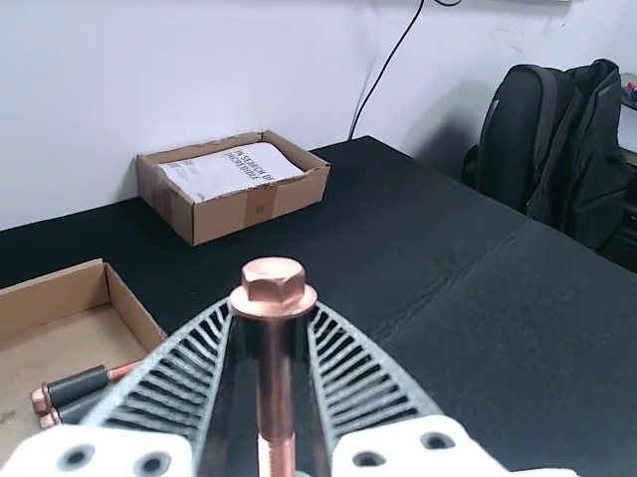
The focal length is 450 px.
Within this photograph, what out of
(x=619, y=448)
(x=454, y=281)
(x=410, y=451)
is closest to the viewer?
(x=410, y=451)

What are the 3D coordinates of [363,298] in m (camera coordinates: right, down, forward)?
(0.052, 0.063, 0.424)

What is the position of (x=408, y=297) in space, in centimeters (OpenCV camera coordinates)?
(9.6, 6.3, 43.4)

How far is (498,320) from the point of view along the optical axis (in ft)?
1.417

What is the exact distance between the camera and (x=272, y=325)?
110 mm

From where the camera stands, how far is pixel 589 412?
0.361m

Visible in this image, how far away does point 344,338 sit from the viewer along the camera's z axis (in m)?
0.104

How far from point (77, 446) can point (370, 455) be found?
0.047m

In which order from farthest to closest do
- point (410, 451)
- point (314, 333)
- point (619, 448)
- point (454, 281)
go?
point (454, 281), point (619, 448), point (314, 333), point (410, 451)

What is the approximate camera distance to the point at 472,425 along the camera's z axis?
1.099 feet

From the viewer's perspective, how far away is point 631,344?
0.440 m

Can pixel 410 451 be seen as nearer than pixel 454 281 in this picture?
Yes

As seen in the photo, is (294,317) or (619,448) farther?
(619,448)

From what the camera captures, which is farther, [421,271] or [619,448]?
[421,271]

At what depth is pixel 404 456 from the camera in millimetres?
71

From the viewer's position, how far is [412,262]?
480 mm

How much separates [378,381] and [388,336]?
0.310m

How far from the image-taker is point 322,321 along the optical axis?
11.1 cm

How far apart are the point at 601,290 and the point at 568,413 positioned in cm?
20.9

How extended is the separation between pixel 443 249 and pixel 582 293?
15.4 centimetres

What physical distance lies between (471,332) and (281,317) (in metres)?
0.347

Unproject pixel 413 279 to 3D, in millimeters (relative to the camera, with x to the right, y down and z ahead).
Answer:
(107, 48, 459)
